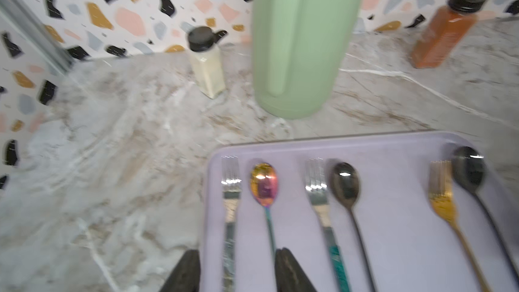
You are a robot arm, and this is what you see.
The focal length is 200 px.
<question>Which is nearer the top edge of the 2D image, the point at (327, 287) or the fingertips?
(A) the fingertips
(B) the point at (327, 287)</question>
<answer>(A)</answer>
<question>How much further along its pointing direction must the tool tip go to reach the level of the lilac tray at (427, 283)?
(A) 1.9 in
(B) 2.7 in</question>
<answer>(B)</answer>
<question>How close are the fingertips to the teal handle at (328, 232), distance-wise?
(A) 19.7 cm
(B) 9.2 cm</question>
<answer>(A)</answer>
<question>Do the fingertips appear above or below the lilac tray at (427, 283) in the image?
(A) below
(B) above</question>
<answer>(B)</answer>
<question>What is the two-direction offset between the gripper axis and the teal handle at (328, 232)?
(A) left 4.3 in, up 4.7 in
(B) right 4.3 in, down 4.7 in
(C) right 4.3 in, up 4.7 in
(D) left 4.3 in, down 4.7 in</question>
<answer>(B)</answer>
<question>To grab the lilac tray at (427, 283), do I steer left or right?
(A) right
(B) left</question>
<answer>(A)</answer>
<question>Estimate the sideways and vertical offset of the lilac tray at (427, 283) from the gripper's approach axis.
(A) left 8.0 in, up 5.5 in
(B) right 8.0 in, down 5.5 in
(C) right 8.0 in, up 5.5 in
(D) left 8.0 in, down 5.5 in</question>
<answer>(B)</answer>
